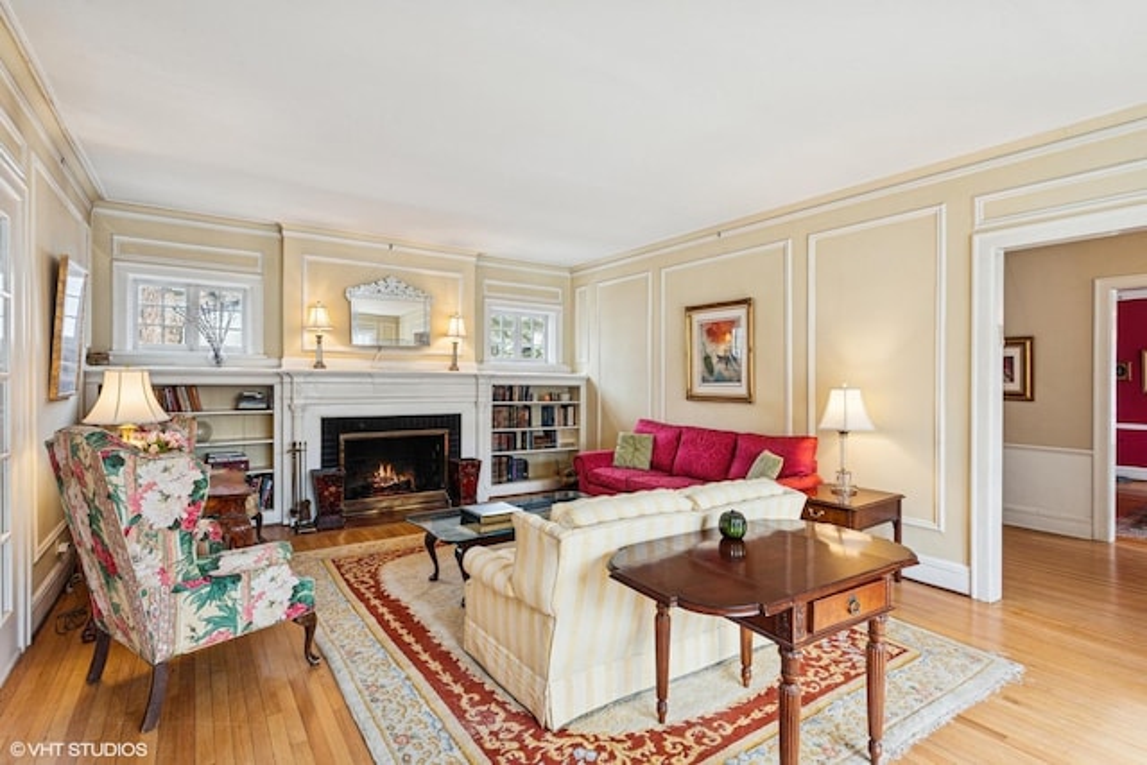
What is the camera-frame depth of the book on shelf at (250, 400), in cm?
515.6
